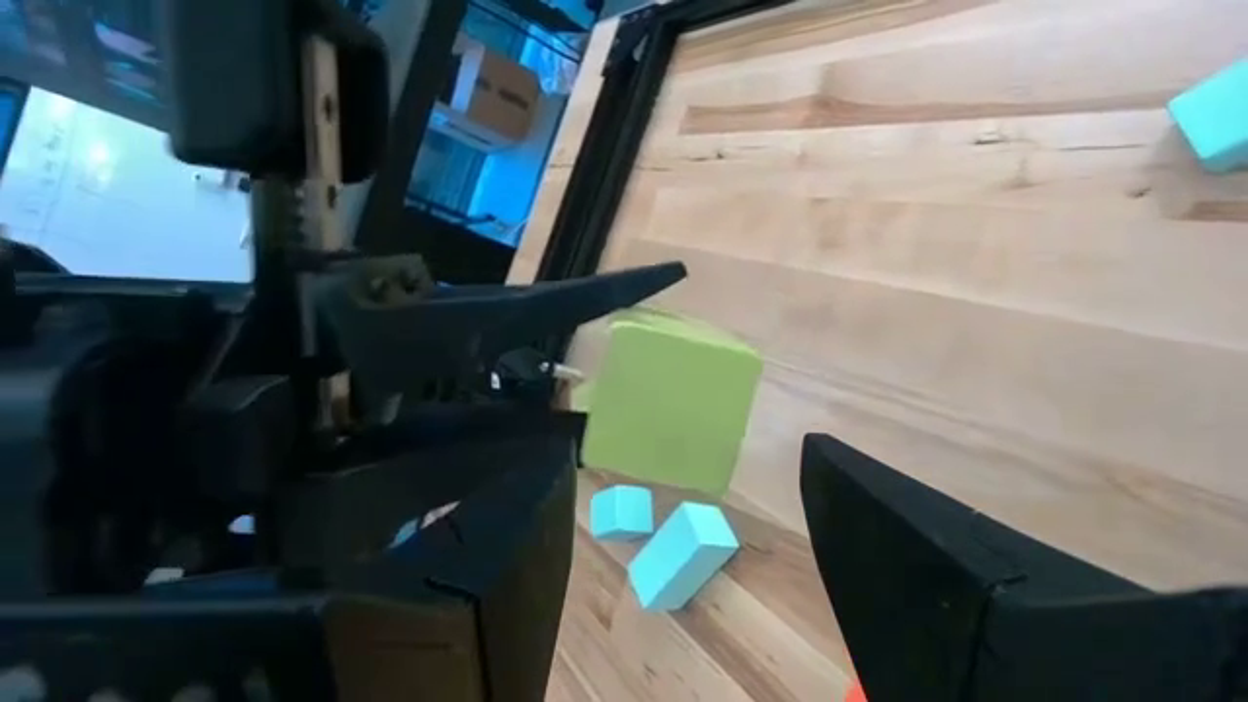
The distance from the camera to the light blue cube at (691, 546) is 354 mm.
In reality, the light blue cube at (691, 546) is 39 mm wide.
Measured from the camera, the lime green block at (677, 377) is 128 mm away.
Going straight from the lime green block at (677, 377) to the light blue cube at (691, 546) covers 250 mm.
